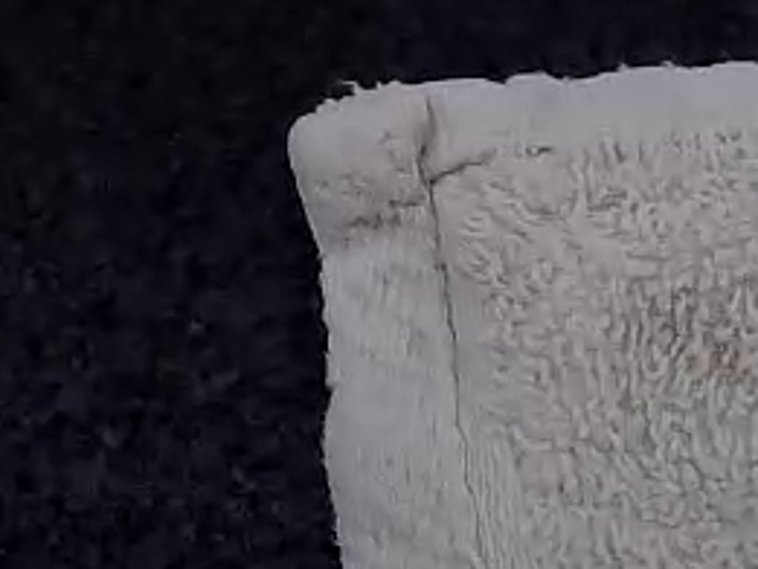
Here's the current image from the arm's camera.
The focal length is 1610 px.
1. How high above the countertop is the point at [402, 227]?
~0 cm
